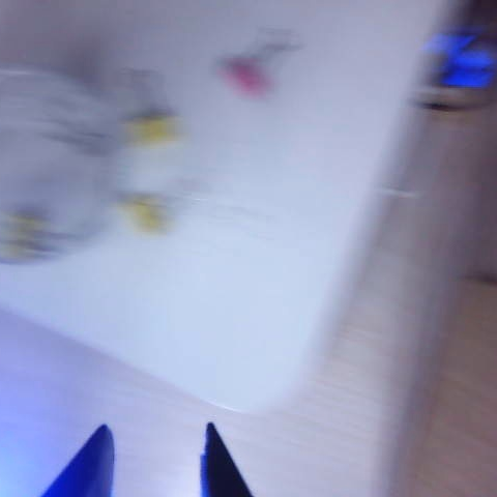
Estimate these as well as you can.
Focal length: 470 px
| the box at (x=15, y=167) horizontal offset from tool tip | left by 4 inches |
| forward gap from fingertips along the gripper's axis to the box at (x=15, y=167) | 8 inches |
